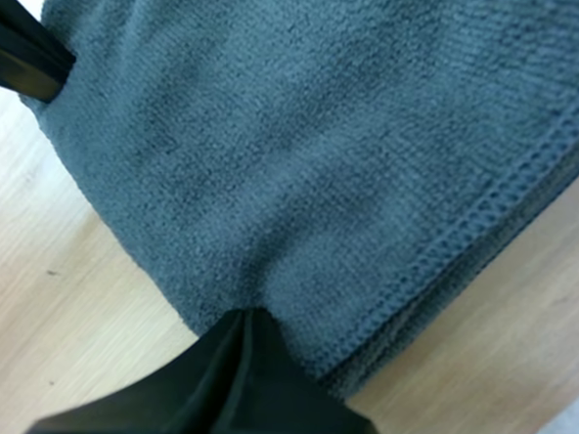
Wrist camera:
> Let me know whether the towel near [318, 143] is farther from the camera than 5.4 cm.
Yes.
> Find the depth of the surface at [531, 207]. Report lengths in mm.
Approx. 95 mm.
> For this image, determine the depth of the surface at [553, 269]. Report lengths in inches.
Approx. 3.8 in.
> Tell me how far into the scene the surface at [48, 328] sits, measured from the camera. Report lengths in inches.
Approx. 6.2 in.
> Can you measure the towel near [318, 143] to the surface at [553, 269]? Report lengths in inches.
Approx. 2.8 in.
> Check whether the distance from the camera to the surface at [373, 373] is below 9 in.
Yes.
